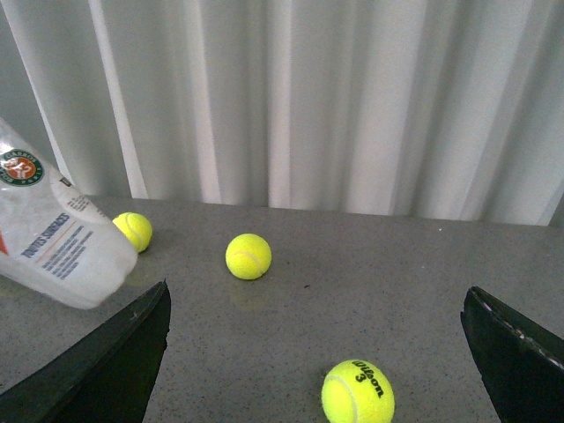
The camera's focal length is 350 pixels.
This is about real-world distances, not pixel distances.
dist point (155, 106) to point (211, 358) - 46.5 centimetres
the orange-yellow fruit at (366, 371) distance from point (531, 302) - Not in view
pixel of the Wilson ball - (357, 389)
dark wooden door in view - False
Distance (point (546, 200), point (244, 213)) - 57.5 centimetres
